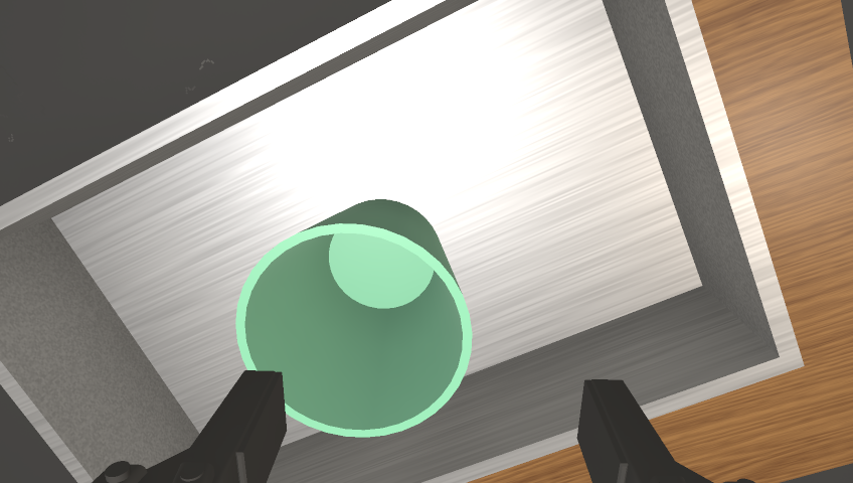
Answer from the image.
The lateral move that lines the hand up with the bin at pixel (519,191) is 3.6 centimeters right.
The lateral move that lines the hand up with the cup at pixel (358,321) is 3.3 centimeters left.
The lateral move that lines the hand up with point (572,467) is 7.1 centimeters right.
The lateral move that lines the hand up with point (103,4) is 13.5 centimeters left.
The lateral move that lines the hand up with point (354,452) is 3.5 centimeters left.
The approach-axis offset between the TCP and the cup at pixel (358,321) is 8.6 centimeters.
